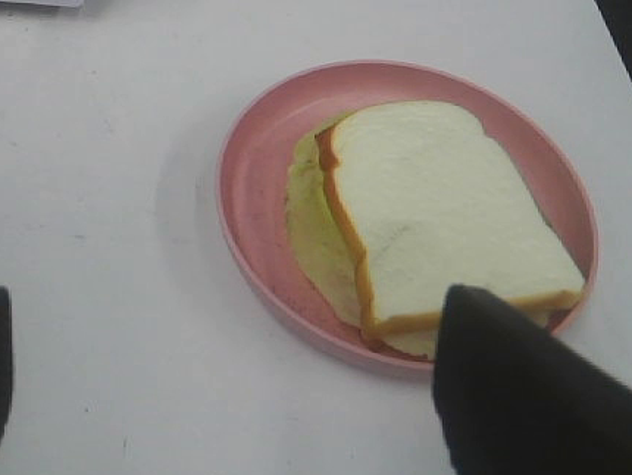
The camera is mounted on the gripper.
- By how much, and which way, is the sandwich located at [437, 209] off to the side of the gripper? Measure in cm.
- right by 11 cm
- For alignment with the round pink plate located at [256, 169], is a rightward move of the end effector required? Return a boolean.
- true
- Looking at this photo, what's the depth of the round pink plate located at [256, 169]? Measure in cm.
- 44 cm
